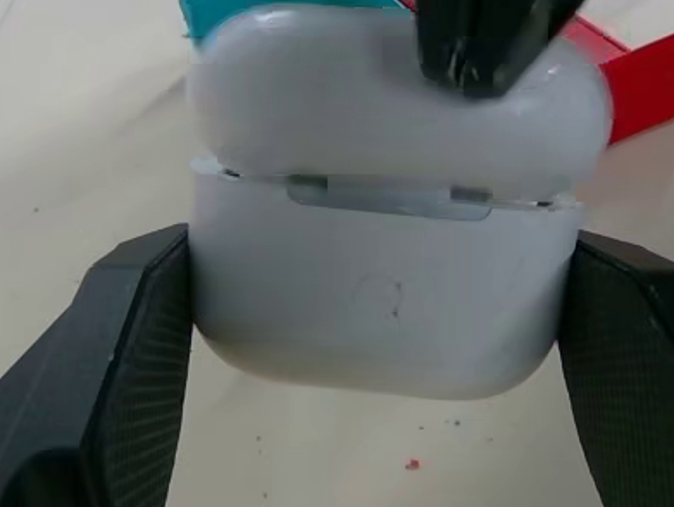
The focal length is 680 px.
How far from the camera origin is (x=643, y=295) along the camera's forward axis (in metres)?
0.074

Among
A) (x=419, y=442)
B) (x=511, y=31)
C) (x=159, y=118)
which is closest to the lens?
(x=511, y=31)

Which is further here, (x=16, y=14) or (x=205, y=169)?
(x=16, y=14)

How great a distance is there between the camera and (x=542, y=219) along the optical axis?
8.3 cm

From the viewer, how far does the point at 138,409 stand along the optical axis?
0.228ft

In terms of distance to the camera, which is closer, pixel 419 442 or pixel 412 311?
pixel 412 311

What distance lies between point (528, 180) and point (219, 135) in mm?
37

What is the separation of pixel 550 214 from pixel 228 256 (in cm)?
4.0

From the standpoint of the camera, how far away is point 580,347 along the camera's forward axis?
0.294 feet

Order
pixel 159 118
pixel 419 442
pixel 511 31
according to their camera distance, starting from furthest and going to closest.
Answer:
1. pixel 159 118
2. pixel 419 442
3. pixel 511 31

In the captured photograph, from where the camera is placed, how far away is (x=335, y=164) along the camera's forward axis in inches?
3.15

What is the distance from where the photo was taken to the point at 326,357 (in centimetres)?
8.8

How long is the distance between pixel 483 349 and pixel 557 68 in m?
0.035

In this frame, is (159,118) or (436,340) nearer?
(436,340)

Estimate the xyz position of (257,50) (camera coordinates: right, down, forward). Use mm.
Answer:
(-9, -24, 79)

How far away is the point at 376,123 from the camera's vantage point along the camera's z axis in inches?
3.05

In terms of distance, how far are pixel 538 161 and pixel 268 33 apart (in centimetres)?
3.5

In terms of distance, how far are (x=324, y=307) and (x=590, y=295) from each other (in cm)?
3.4

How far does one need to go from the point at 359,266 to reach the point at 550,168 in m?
0.025

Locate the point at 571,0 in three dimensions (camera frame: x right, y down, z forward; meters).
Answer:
(0.024, -0.026, 0.069)

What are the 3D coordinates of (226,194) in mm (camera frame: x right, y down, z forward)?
(-14, -8, 85)

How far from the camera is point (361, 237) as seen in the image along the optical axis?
0.084 meters

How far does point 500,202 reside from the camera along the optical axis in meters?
0.082
